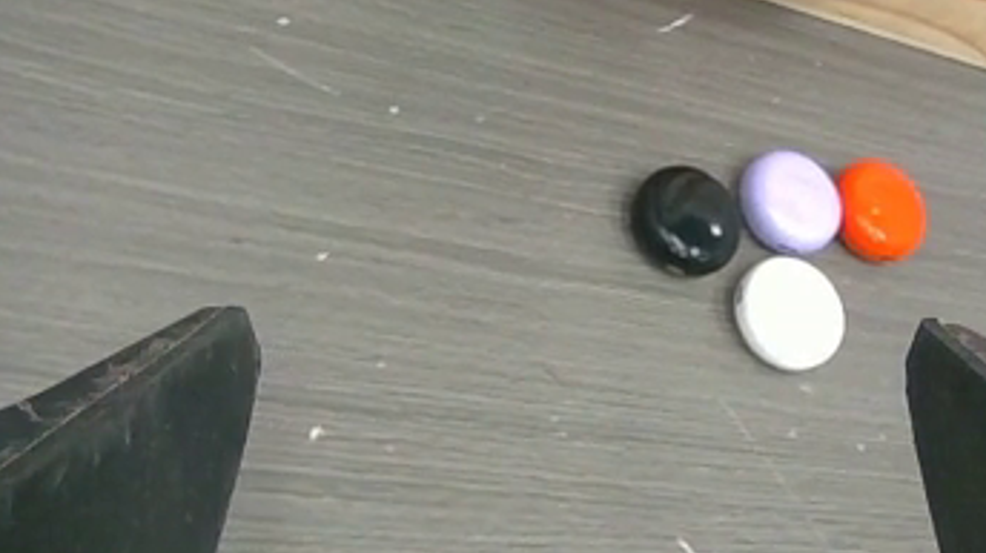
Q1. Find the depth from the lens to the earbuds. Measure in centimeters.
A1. 49.2 cm

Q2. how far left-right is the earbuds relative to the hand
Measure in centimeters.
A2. Right 8.6 cm

